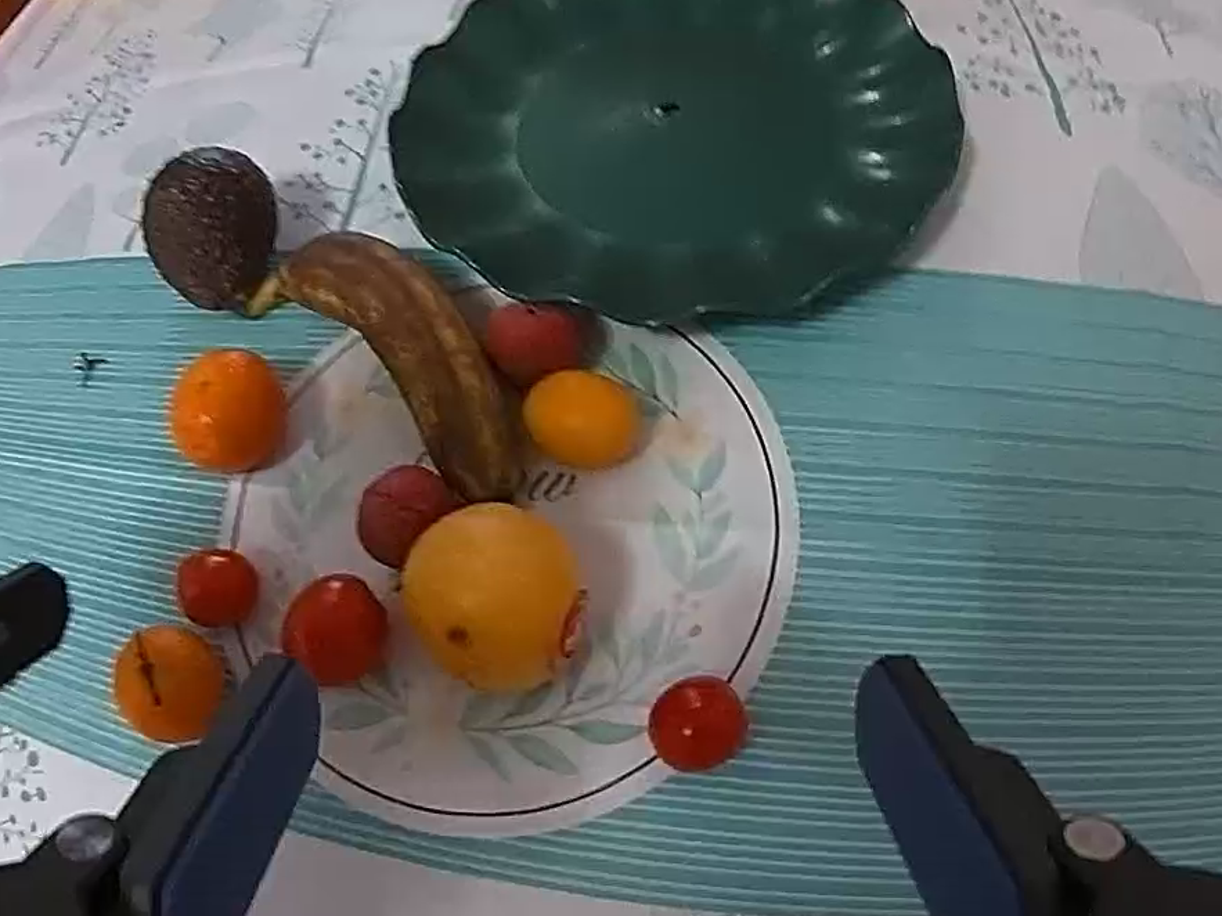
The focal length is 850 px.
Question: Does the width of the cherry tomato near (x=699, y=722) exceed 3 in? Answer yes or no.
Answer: no

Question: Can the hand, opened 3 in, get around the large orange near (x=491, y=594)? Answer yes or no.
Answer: yes

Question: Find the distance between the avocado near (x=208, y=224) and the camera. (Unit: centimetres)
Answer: 30.6 cm

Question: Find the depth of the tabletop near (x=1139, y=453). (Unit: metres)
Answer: 0.257 m

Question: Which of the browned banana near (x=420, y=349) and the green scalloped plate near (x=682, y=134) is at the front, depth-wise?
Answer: the browned banana

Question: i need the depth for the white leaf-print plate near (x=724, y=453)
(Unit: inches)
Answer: 11.1 in

